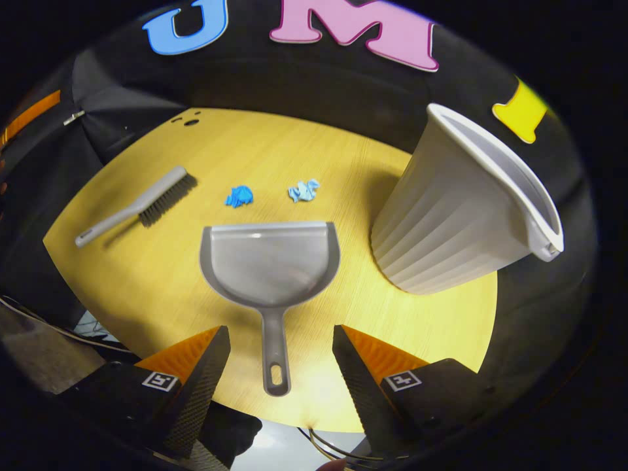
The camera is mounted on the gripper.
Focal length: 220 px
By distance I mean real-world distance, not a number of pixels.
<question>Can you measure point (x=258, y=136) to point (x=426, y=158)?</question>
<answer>44.9 cm.</answer>
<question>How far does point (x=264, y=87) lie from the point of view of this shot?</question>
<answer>45.1 cm.</answer>
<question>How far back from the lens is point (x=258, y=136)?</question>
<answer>48.0 cm.</answer>
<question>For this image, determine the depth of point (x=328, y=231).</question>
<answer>33.3 cm.</answer>
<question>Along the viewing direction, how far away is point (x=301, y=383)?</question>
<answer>21.2 cm.</answer>
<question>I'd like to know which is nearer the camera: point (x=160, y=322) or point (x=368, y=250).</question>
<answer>Point (x=160, y=322).</answer>
